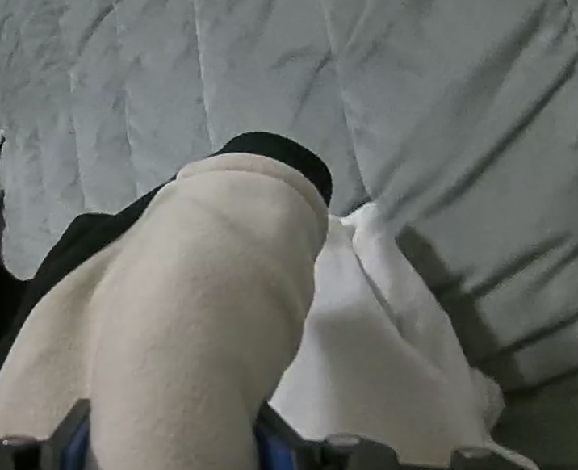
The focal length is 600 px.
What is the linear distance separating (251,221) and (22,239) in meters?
0.780

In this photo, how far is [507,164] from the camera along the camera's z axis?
22.7cm

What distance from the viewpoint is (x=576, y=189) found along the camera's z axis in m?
0.207

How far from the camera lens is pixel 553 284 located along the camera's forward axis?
0.725 ft

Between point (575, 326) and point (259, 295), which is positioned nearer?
point (259, 295)

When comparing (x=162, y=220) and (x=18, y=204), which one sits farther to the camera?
(x=18, y=204)

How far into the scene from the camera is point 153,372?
107 millimetres

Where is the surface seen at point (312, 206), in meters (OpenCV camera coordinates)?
(0.007, -0.008, 0.171)

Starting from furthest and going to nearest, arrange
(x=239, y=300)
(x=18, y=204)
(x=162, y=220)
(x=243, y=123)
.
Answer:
(x=18, y=204) > (x=243, y=123) > (x=162, y=220) > (x=239, y=300)

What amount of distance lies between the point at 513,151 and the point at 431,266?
0.219 ft

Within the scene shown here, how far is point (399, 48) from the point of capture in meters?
0.259

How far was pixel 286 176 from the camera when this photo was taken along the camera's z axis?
172 millimetres

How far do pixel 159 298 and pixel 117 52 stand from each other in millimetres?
422

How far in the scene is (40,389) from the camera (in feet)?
0.417

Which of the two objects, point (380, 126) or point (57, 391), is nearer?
point (57, 391)

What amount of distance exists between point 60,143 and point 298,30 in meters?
0.416

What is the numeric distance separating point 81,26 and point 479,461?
55.7 centimetres

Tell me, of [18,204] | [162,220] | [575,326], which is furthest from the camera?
[18,204]

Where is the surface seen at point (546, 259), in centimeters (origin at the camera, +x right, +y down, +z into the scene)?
(10.2, 0.8, 22.2)

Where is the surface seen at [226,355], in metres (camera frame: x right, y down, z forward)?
(-0.012, 0.023, 0.115)

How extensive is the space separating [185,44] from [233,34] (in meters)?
0.062

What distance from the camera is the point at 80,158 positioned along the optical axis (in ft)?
1.953

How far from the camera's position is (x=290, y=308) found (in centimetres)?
13.9
